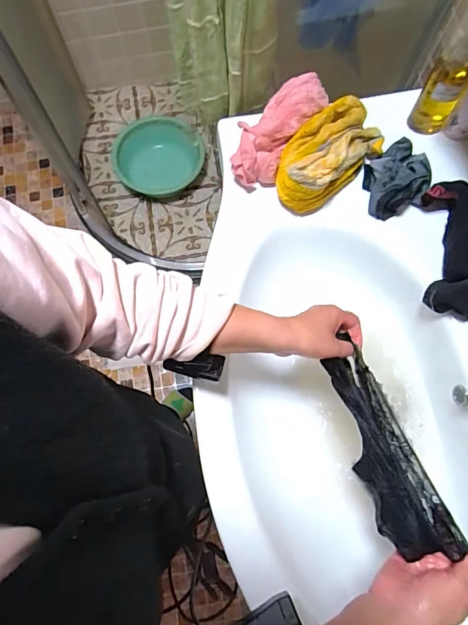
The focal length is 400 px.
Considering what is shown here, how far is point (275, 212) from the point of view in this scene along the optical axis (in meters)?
0.645

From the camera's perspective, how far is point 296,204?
612 millimetres

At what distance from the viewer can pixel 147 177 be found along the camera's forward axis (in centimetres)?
172.4

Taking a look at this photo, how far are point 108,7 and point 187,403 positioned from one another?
1630 millimetres

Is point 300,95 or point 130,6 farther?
point 130,6

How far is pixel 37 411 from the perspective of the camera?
228 mm

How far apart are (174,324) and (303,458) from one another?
0.348 m

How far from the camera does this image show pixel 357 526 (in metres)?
0.577

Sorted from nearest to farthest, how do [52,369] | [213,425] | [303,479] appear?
[52,369] < [213,425] < [303,479]

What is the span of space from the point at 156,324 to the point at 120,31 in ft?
6.124

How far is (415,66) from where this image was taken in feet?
2.833

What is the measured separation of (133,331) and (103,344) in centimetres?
4.1

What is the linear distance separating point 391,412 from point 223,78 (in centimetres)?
55.4

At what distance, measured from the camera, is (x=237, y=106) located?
27.53 inches

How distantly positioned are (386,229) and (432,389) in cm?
25.8

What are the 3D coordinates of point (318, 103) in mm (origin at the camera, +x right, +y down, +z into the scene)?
(127, -317, 633)

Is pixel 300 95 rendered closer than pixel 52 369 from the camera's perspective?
No

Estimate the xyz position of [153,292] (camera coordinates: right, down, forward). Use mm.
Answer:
(-80, -19, 388)

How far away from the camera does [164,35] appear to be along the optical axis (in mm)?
1773

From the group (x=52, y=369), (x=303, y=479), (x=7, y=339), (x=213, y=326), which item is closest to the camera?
(x=7, y=339)

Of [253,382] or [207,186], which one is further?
[207,186]

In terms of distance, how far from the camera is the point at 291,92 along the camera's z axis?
0.620m

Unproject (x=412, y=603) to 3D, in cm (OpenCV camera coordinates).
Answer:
(15.9, 26.0, 34.7)
